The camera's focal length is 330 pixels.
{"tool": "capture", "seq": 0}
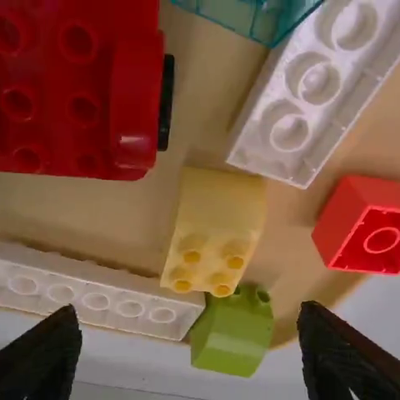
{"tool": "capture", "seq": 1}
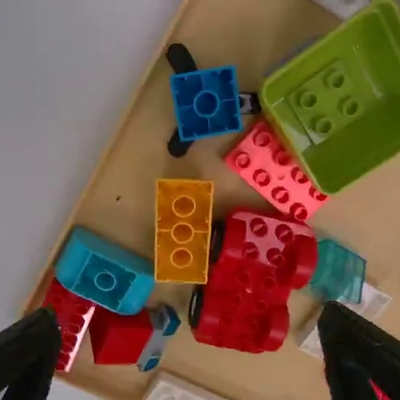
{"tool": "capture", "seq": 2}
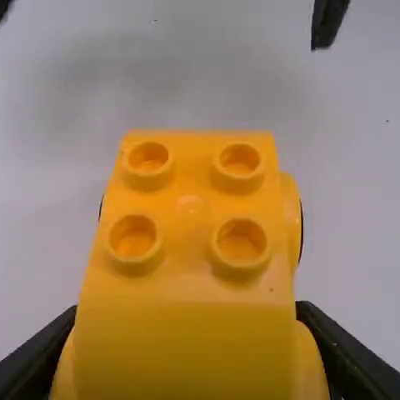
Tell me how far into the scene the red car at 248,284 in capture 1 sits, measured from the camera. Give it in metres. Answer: 0.203
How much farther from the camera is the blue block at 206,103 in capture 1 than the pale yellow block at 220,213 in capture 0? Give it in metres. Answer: 0.053
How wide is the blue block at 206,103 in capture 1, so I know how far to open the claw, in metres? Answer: 0.034
